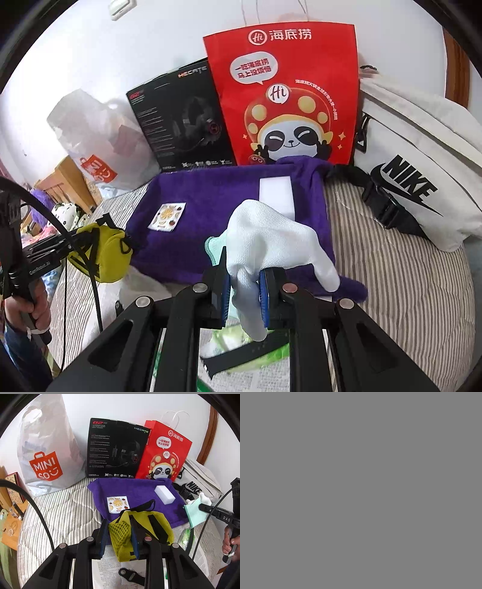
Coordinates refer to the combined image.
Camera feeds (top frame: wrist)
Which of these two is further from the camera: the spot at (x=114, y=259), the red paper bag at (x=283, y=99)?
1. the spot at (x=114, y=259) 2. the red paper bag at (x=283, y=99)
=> 2. the red paper bag at (x=283, y=99)
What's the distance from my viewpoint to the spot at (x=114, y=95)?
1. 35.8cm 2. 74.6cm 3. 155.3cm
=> 1. 35.8cm
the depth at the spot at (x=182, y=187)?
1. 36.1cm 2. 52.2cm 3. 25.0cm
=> 1. 36.1cm
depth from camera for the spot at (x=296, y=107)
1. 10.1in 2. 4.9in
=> 1. 10.1in
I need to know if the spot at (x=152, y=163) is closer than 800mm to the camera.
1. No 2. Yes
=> 2. Yes
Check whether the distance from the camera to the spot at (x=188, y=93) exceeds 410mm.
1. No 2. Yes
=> 1. No
